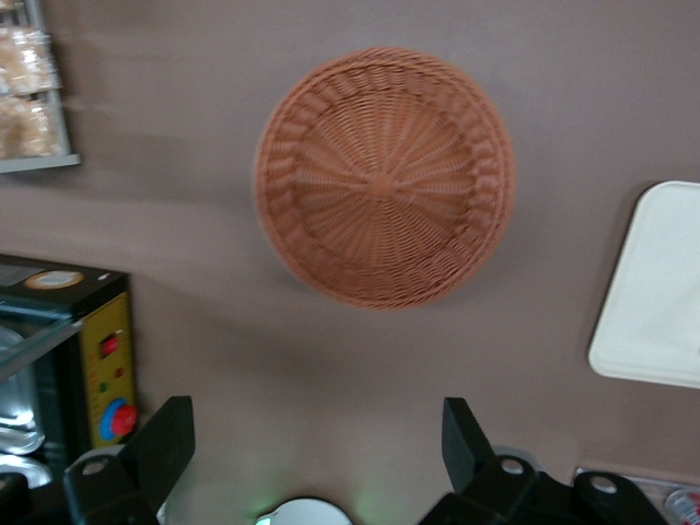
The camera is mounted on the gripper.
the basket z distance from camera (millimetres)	517
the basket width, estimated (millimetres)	292
